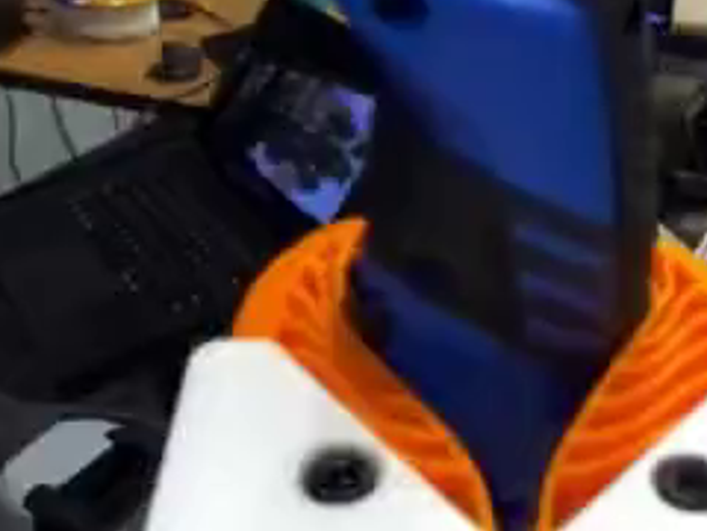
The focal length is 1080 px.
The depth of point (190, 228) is 115.2cm.
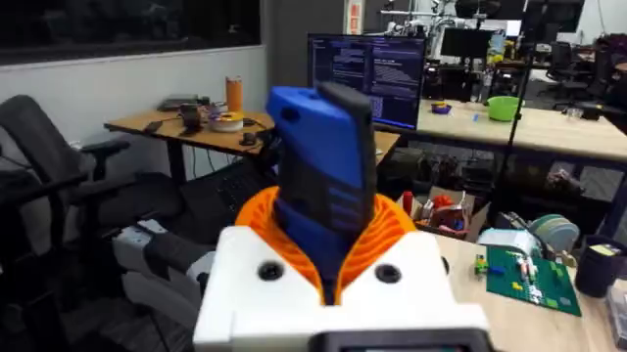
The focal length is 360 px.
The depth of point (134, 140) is 248.9cm.
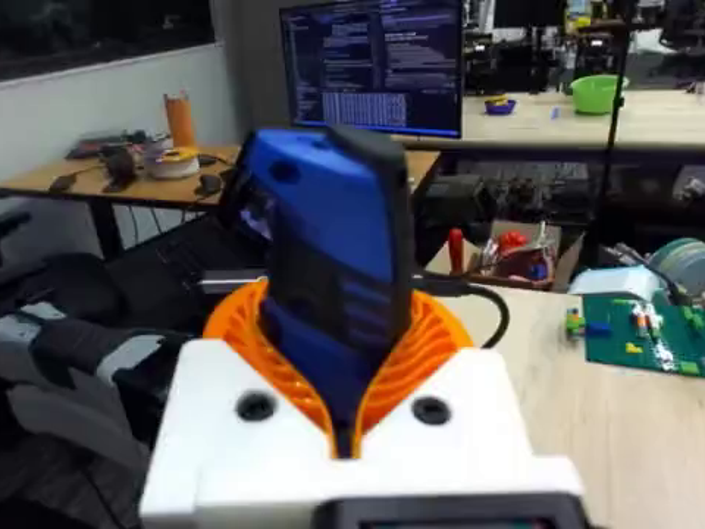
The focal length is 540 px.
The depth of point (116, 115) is 266.5cm.
